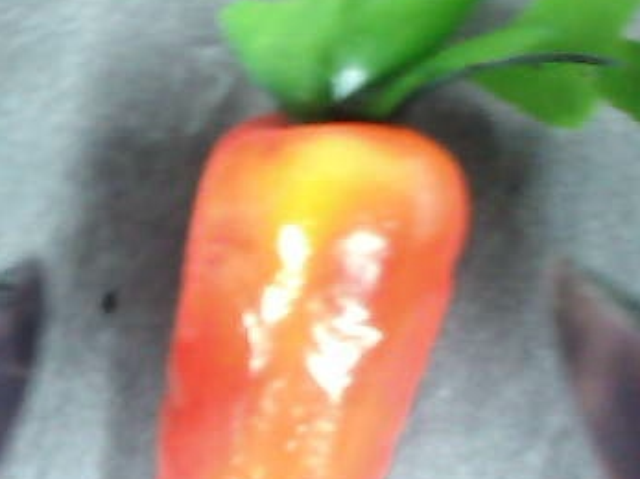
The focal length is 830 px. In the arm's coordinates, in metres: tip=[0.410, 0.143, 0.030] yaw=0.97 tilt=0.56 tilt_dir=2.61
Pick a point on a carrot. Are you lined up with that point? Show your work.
Carrot: at (331, 218)
Going straight down, the gripper lands at: (301, 279)
Offset right in the image ≈ 0.004 m
Offset up in the image ≈ 0.008 m
Image right, in the arm's axes = (cos(yaw), sin(yaw)) = (cos(0.97), sin(0.97)) = (0.565, 0.825)
Image up, in the arm's axes = (-sin(yaw), cos(yaw)) = (-0.825, 0.565)
Move = offset right × image right + offset up × image up = 0.004 × (0.565, 0.825) + 0.008 × (-0.825, 0.565) = (-0.004, 0.008) m
Target = tip + move = (0.410, 0.143) + (-0.004, 0.008) = (0.406, 0.151) m
Length of the move = √((-0.004)² + 0.008²) = 0.009 m
Lined up (within 0.02 m)? 0.009 < 0.02, so yes
